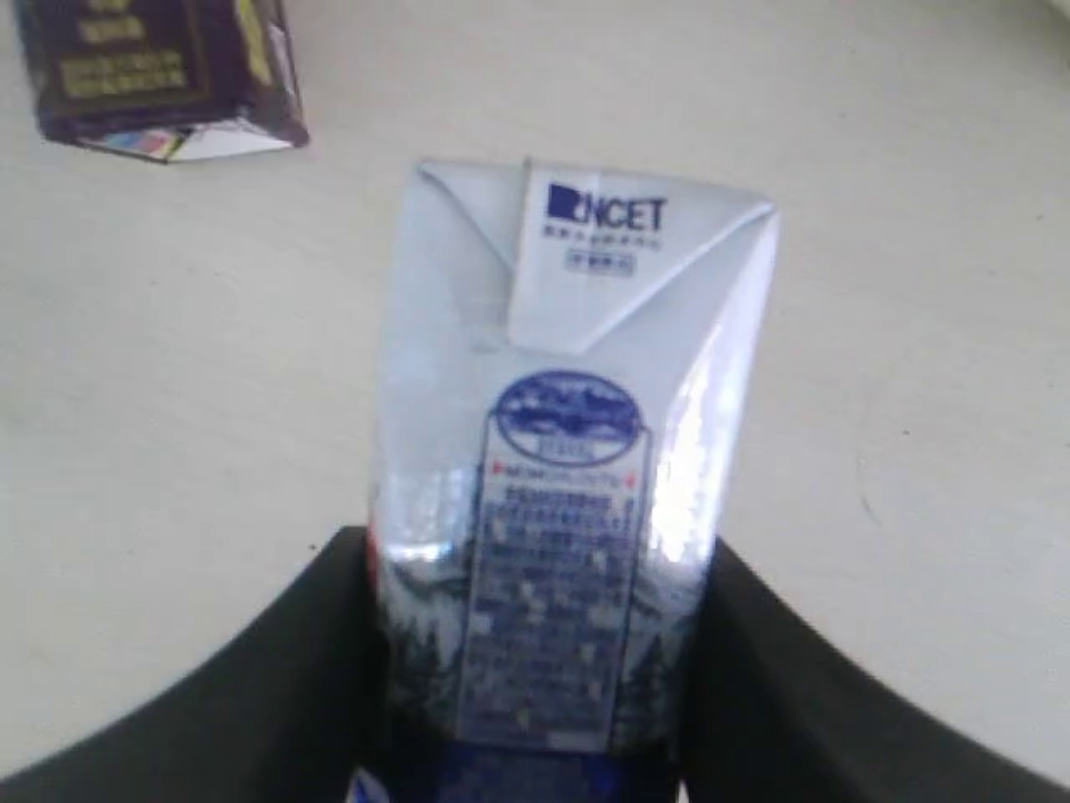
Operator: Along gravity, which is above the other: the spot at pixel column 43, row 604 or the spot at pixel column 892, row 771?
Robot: It's the spot at pixel column 892, row 771.
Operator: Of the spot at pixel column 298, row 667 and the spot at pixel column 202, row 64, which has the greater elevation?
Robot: The spot at pixel column 298, row 667 is higher.
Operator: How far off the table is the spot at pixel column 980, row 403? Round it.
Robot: It's 0.00 m up.
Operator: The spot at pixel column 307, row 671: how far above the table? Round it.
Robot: It's 0.12 m up.
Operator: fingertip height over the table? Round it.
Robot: The tips are 0.07 m up.
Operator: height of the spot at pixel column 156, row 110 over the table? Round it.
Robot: It's 0.05 m up.
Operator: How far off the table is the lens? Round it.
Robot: It's 0.19 m up.
